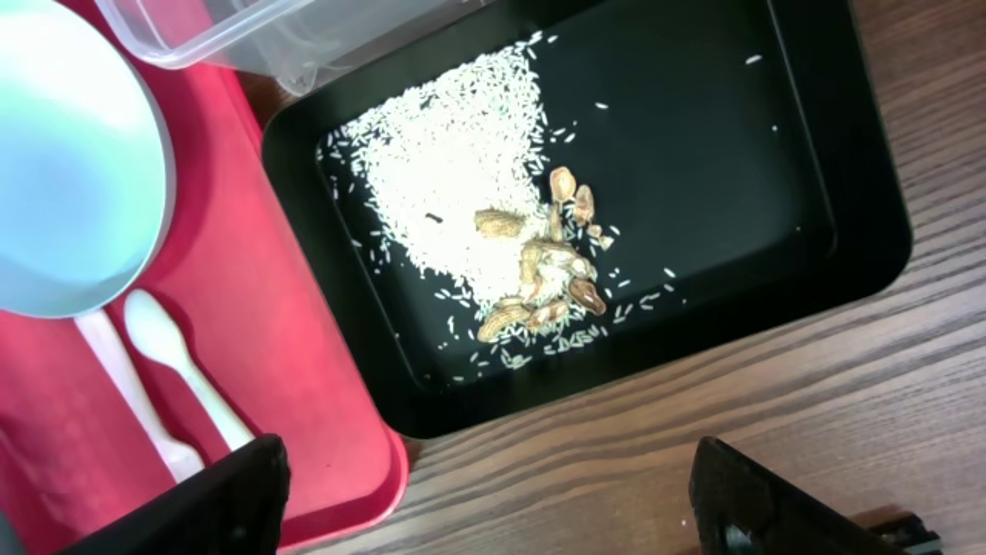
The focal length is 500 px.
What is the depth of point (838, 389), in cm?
27.5
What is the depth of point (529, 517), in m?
0.32
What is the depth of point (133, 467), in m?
0.34
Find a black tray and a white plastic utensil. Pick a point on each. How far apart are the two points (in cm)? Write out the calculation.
Black tray: pixel (755, 205), depth ≈ 25.9 cm
White plastic utensil: pixel (151, 329), depth ≈ 31.0 cm
Gap in the image plane ≈ 35.6 cm
Depth gap = 31.0 - 25.9 = 5.1 cm
Total distance = √(gap in the image plane² + depth gap²) = √(35.6² + 5.1²) = 36.0 cm
